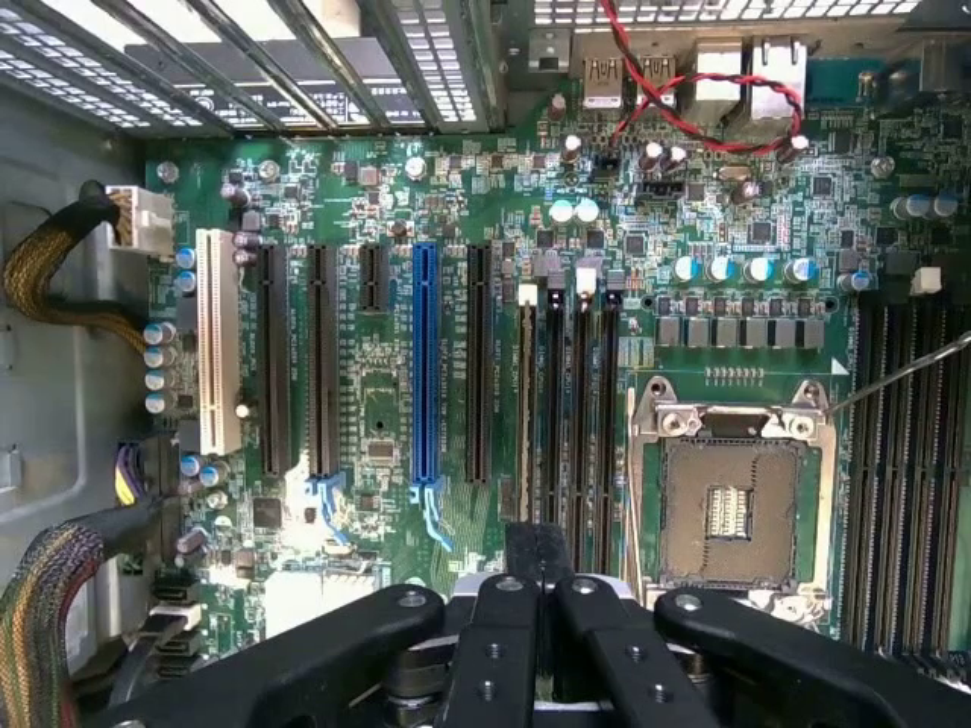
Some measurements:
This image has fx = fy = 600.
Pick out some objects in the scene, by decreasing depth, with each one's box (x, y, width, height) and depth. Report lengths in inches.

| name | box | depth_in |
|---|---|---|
| black PCIe slot | [514, 300, 23, 222] | 8.9 |
| black PCIe slot | [308, 246, 32, 232] | 8.9 |
| black PCIe slot | [256, 246, 37, 230] | 8.9 |
| black PCIe slot | [466, 244, 27, 241] | 8.8 |
| green motherboard | [147, 61, 821, 596] | 8.8 |
| black RAM slot | [360, 243, 30, 69] | 8.7 |
| black PCIe slot | [540, 288, 26, 235] | 8.7 |
| blue PCIe slot | [413, 243, 27, 242] | 8.7 |
| black PCIe slot | [592, 291, 29, 282] | 8.7 |
| white PCI slot | [196, 229, 45, 226] | 8.7 |
| black PCIe slot | [566, 296, 27, 276] | 8.7 |
| black PCIe slot | [872, 305, 43, 346] | 8.6 |
| black PCIe slot | [898, 299, 46, 352] | 8.5 |
| black PCIe slot | [927, 308, 44, 343] | 8.5 |
| white power connector | [106, 185, 68, 73] | 8.5 |
| black PCIe slot | [842, 296, 46, 353] | 8.4 |
| braided cable bundle | [3, 196, 141, 157] | 6.7 |
| braided cable bundle | [0, 522, 105, 206] | 6.4 |

